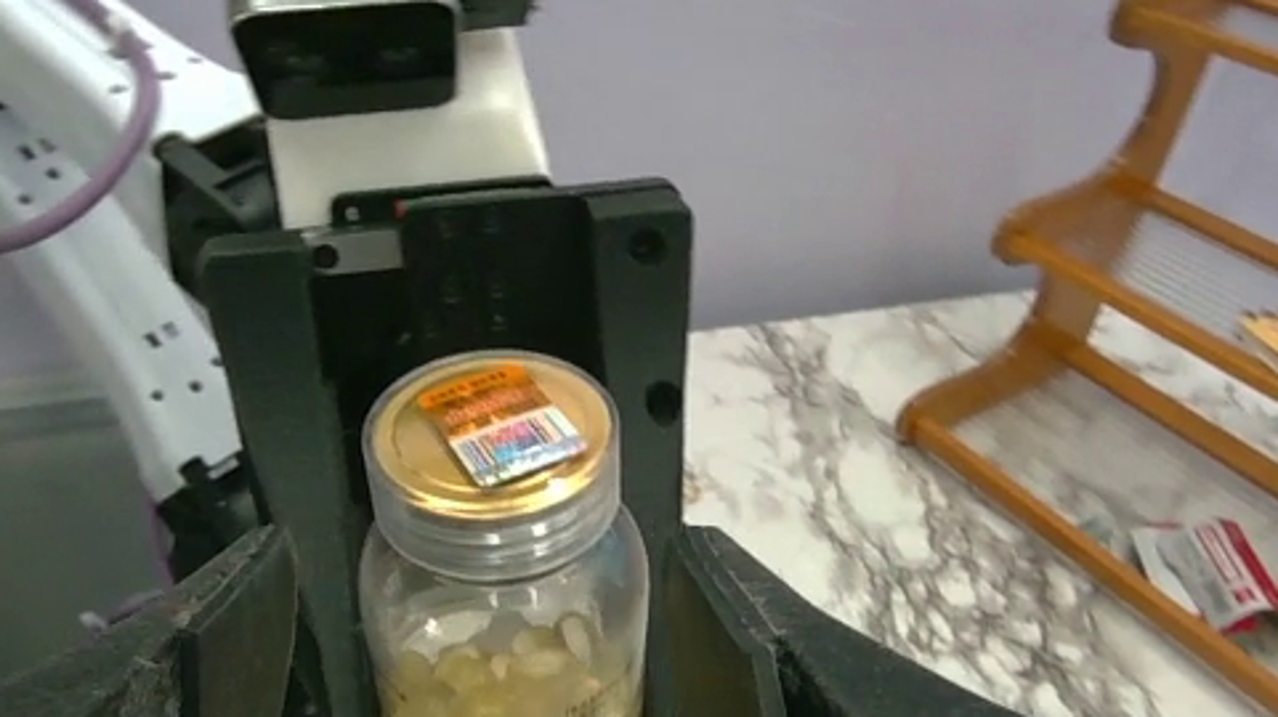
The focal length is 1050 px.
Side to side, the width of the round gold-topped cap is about 3.7 centimeters.
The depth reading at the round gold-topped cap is 15.4 centimeters.
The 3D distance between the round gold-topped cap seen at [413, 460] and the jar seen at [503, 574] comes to 2.1 centimeters.
